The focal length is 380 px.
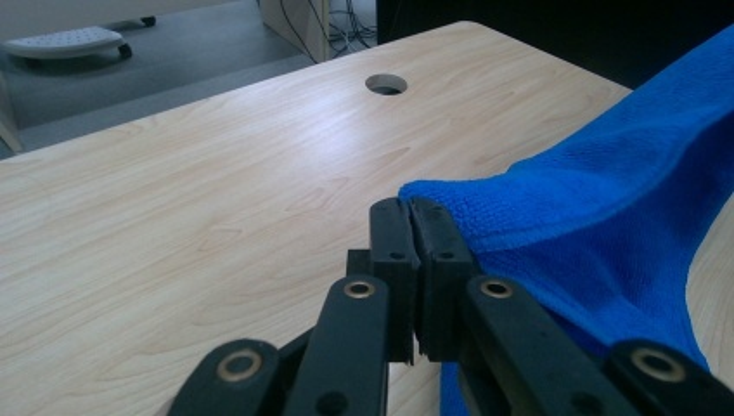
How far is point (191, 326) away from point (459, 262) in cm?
20.3

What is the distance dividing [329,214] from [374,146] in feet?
0.31

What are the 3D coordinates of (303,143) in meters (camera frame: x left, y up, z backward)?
(0.060, 0.061, -0.354)

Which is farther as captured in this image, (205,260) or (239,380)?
(205,260)

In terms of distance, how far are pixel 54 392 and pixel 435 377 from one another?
0.20 meters

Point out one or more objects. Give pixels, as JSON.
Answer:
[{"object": "cloth", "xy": [598, 215]}]

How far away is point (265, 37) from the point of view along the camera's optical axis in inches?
72.11

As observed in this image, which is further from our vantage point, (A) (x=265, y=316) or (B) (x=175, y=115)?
(B) (x=175, y=115)

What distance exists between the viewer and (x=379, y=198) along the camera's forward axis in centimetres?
30.9

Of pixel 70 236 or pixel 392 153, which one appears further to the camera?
pixel 392 153

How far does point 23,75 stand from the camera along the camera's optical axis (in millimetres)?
1464

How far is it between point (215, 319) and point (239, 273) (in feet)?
0.11

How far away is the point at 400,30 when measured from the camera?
4.464 feet

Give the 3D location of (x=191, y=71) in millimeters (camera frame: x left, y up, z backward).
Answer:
(733, 566, -1553)

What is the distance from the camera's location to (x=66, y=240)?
10.35 inches

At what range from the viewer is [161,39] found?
1745 millimetres

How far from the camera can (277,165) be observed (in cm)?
33.0

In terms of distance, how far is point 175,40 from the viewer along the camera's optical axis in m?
1.74
